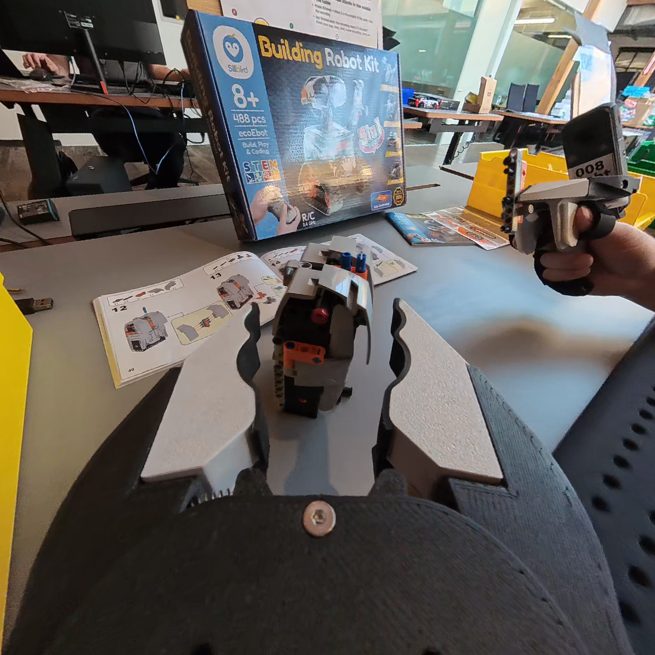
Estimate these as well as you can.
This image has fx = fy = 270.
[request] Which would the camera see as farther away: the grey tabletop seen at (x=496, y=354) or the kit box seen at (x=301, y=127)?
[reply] the kit box
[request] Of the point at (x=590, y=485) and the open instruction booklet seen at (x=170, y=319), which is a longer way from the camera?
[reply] the open instruction booklet seen at (x=170, y=319)
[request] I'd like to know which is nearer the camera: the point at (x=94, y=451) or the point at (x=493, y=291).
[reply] the point at (x=94, y=451)
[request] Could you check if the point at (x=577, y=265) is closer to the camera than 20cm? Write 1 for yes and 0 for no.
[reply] 0
